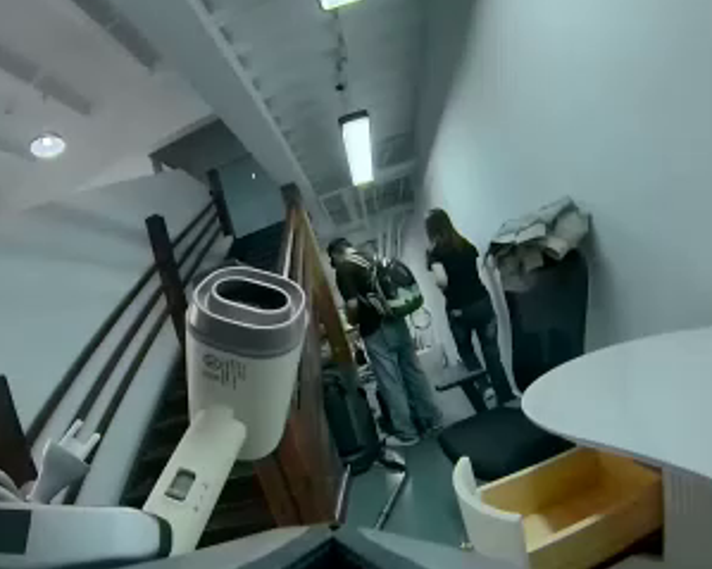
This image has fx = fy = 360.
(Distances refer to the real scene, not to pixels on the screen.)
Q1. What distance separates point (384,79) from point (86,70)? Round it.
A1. Approx. 324 cm.

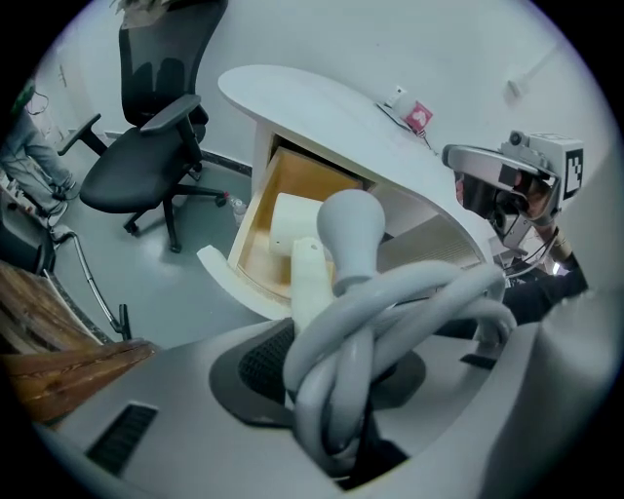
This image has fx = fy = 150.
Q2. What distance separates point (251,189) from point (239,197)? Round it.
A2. Approx. 10 cm.

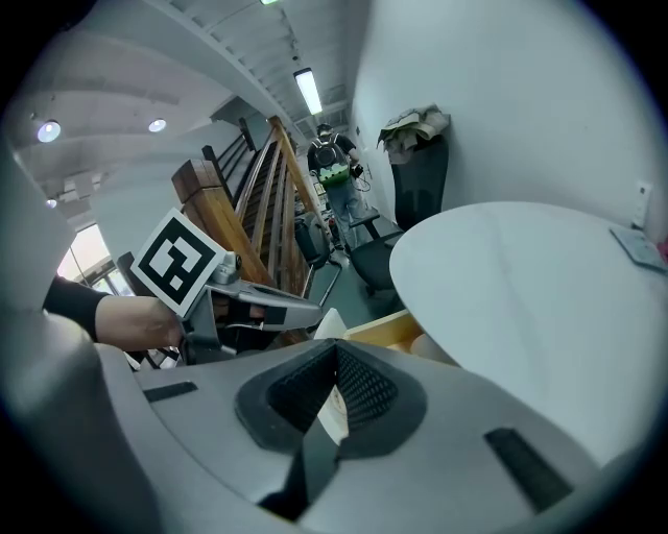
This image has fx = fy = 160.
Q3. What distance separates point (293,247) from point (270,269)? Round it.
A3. Approx. 68 cm.

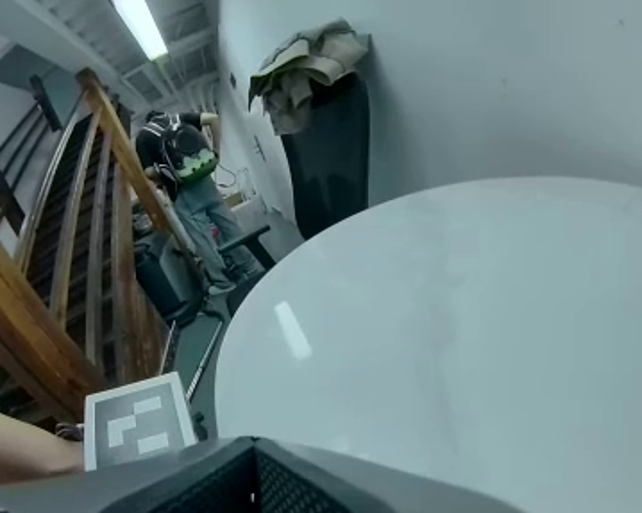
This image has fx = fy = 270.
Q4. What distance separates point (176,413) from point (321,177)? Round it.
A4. Approx. 90 cm.

